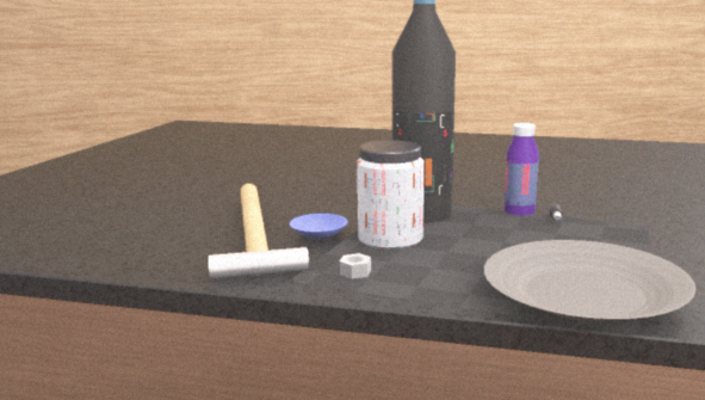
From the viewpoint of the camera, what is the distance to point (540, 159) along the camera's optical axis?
4.419ft

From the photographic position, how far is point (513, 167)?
0.986 meters

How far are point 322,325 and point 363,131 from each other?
96.7cm

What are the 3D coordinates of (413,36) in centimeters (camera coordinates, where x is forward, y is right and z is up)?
(92.0, 8.1, 21.6)

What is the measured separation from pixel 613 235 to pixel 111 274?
24.94 inches

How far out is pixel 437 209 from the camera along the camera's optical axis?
3.192 ft

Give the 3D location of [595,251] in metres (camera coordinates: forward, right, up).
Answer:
(0.800, 0.288, -0.060)

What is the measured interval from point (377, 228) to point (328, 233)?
0.251ft

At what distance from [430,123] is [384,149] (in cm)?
11.5

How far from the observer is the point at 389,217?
0.855m

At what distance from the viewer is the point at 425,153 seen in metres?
0.947

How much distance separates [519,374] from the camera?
185.9 cm

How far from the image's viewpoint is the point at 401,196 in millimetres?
849

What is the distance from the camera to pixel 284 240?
91.8 centimetres

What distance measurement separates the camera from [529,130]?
973 millimetres

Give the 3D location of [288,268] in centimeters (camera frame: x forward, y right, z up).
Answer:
(79.8, -7.3, -7.8)
